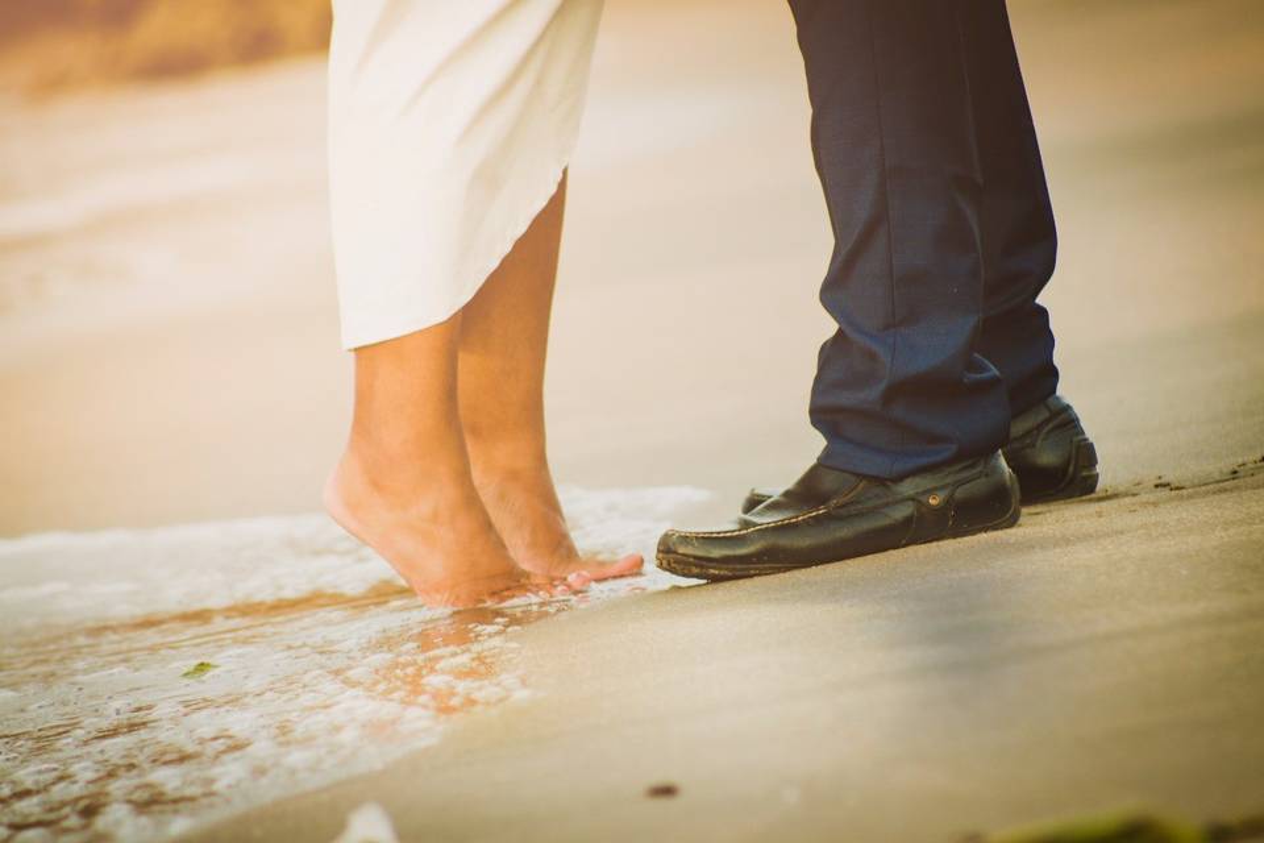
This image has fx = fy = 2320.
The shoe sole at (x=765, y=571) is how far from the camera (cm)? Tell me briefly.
Approximately 181 centimeters.
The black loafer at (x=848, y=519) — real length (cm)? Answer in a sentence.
It measures roughly 29 centimeters.
